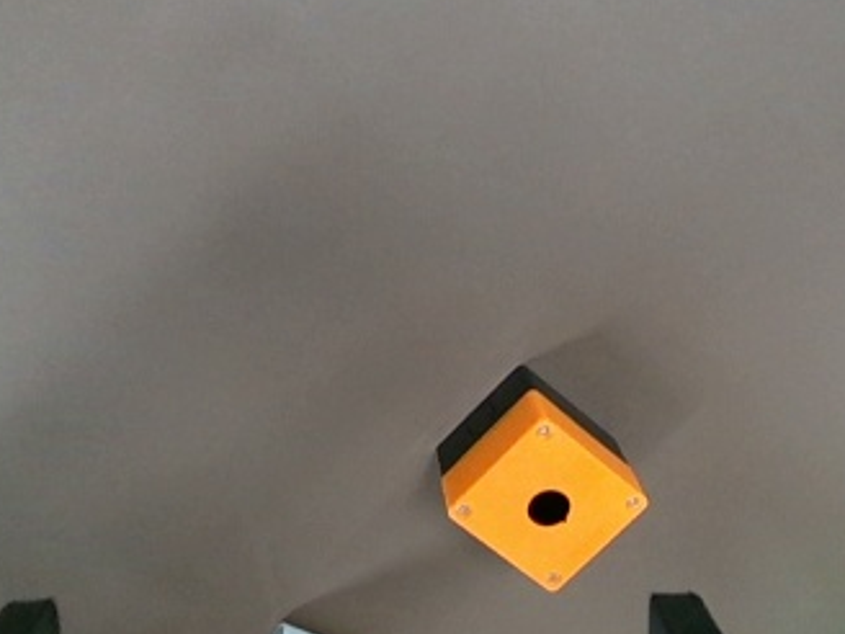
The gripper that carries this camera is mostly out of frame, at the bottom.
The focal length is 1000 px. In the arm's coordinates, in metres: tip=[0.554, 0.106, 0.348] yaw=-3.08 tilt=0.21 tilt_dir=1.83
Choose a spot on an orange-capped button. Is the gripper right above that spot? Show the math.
Orange-capped button: pixel (547, 488)
Going straight down, the gripper lands at: (359, 149)
Error right in the picture ≈ 0.088 m
Error up in the picture ≈ -0.161 m
Picture right, in the arm's axes = (cos(yaw), sin(yaw)) = (cos(-3.08), sin(-3.08)) = (-0.998, -0.062)
Picture up, in the arm's axes = (-sin(yaw), cos(yaw)) = (0.062, -0.998)
Move = error right × picture right + error up × picture up = 0.088 × (-0.998, -0.062) + (-0.161) × (0.062, -0.998) = (-0.098, 0.155) m
Goal = tip + move = (0.554, 0.106) + (-0.098, 0.155) = (0.456, 0.261) m
Length of the move = √((-0.098)² + 0.155²) = 0.183 m
Lined up (within 0.02 m)? 0.183 ≥ 0.02, so no
